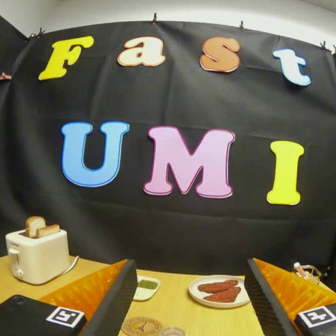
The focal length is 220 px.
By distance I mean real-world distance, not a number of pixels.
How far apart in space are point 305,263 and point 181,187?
65.1 cm

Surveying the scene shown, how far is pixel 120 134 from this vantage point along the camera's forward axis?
2.916 feet

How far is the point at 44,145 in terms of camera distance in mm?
926

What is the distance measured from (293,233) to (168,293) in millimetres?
574

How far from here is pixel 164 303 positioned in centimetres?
44.3

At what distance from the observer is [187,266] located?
78.8 cm

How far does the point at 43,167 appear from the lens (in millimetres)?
907

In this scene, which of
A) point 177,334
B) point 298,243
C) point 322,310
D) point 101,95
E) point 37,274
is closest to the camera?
point 322,310

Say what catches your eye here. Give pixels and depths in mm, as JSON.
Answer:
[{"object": "round brown coaster", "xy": [142, 327], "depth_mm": 337}, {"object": "small white dish", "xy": [147, 286], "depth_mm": 520}, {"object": "cream toaster", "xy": [37, 253], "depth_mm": 501}, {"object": "white plate", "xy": [219, 291], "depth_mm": 496}]

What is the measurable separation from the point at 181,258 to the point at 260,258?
1.022 feet

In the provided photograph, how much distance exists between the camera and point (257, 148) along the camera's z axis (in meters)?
0.825

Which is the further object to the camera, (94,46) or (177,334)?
(94,46)

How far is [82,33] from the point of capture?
1007 millimetres

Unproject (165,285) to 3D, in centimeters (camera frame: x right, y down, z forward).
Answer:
(-1.8, 37.4, 54.6)

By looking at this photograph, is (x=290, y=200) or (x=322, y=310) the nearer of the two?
(x=322, y=310)

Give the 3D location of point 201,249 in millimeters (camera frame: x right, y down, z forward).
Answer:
(121, 354, 791)

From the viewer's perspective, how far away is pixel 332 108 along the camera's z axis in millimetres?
817

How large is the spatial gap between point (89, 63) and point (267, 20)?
1044 millimetres
